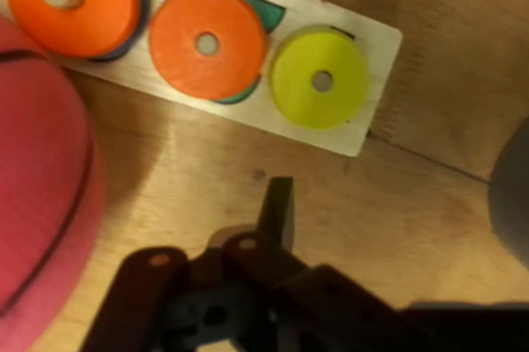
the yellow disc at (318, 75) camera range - 18cm
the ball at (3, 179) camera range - 11cm
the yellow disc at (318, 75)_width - 4cm
